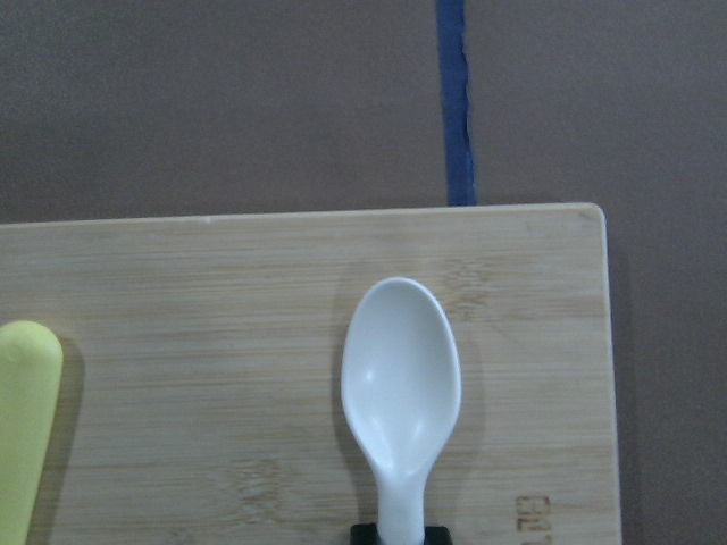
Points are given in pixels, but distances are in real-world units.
The point at 600,518 lies at a distance from the point at 487,122 of about 4.8 inches.
Between the point at 425,434 and the point at 195,193, the nearer to the camera turns out to be the point at 425,434.
Going straight from the point at 237,403 to the point at 342,383 covers 1.2 inches.
